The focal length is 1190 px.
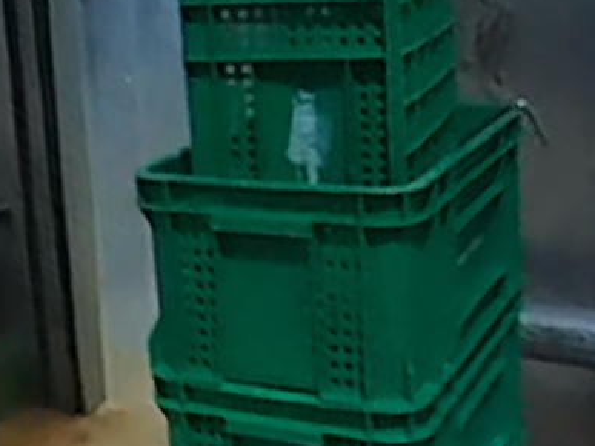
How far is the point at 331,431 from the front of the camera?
1425mm

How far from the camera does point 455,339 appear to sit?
1.455 meters

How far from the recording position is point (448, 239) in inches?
58.12

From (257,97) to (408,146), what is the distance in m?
0.196

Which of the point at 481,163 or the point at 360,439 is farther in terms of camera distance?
the point at 481,163

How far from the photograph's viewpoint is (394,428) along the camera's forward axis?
4.558 ft

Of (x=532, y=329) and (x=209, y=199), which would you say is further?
(x=532, y=329)

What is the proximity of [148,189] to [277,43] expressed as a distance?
24.1 cm

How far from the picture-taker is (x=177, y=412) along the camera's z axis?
1.519 meters

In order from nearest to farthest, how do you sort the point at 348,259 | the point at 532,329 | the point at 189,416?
the point at 348,259 < the point at 189,416 < the point at 532,329

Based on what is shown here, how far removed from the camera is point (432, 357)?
1.390 meters

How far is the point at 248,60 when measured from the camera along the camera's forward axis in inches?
57.52

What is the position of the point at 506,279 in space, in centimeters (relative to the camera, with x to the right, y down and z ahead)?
(28.3, 7.6, 163.7)

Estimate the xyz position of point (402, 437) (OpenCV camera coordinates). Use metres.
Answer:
(0.120, 0.247, 1.386)

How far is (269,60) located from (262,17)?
5.4 centimetres

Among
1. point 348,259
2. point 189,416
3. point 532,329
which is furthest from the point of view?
point 532,329

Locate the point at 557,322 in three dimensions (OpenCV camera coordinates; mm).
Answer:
(538, 205, 2506)

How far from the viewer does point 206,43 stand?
4.849 feet

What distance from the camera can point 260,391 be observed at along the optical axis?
4.812ft

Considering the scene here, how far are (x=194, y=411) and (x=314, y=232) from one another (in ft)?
1.000

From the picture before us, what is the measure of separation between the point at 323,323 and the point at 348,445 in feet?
0.486

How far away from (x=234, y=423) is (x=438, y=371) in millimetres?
268
